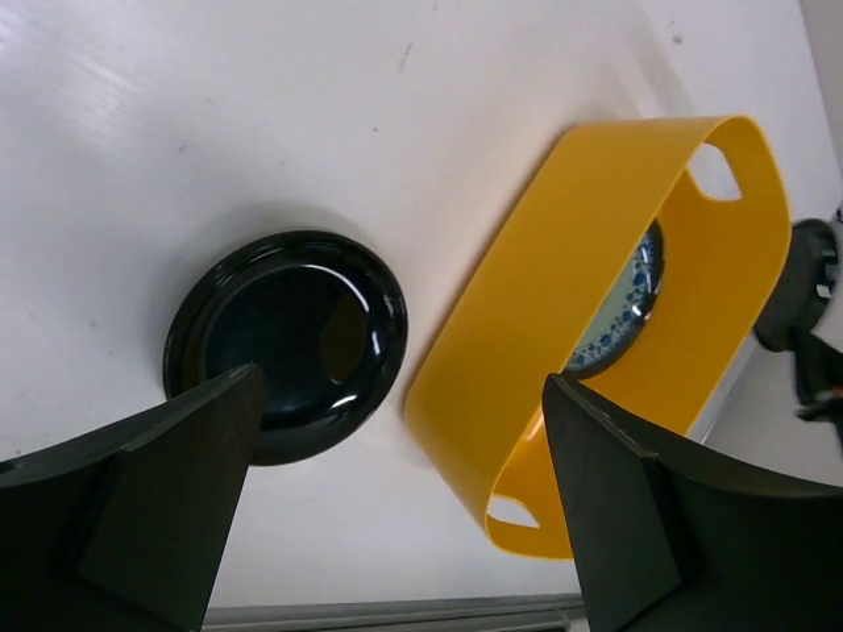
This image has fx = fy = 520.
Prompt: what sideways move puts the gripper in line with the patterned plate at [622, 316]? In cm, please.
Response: Right by 18.1cm

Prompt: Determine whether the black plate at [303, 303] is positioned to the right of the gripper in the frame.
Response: No

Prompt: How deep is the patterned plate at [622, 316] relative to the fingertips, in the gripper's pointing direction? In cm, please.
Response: 21.1cm

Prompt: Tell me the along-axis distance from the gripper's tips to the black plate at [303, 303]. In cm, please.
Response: 11.8cm

